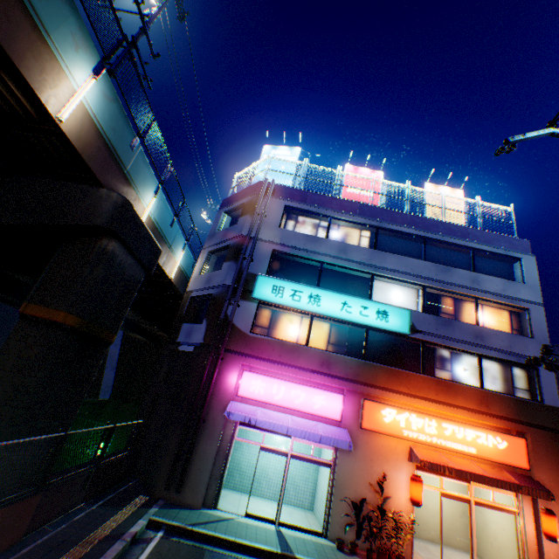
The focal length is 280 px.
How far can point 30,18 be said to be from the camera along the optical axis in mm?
6145

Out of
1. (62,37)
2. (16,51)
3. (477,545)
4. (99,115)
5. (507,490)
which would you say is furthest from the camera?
(477,545)

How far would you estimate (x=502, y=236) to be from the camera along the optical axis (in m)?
16.2

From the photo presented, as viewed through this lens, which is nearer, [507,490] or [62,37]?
[62,37]

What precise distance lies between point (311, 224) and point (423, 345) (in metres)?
8.63

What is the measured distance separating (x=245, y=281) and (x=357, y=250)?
6.27 meters

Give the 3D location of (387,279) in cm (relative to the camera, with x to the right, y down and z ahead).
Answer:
(584, 2, 1513)

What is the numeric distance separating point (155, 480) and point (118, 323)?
6170 millimetres

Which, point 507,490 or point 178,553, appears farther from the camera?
point 507,490

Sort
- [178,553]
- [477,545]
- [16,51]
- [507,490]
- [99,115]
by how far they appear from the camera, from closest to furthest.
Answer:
[16,51] → [178,553] → [99,115] → [507,490] → [477,545]

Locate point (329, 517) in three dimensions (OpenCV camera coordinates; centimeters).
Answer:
(192, 912, 1071)

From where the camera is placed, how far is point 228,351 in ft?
41.3

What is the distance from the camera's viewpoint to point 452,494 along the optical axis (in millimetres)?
11352

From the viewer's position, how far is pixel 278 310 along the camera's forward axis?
558 inches

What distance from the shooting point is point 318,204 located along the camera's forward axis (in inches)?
640

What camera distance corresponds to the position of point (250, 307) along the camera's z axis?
44.2 ft

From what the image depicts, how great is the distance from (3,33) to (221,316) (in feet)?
33.6

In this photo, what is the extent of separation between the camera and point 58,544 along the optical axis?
651cm

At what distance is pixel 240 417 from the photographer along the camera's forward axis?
36.3ft

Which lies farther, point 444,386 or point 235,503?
point 444,386

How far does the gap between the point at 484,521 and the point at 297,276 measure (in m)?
14.2

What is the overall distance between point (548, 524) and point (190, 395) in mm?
14442

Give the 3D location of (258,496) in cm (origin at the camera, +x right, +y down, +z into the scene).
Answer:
(-101, 1026, 1321)
